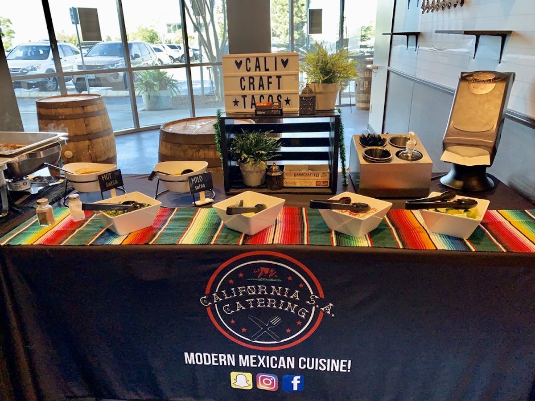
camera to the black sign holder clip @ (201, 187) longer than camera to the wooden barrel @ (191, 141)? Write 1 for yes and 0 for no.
0

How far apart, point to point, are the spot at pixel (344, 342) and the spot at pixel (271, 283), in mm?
Roughly 317 mm.

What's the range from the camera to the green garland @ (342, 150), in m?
Roughly 1.941 m.

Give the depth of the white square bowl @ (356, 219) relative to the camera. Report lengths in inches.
Roughly 59.5 in.

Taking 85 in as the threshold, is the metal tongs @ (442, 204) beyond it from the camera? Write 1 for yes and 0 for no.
0

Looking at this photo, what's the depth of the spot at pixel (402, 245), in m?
Roughly 1.505 m.

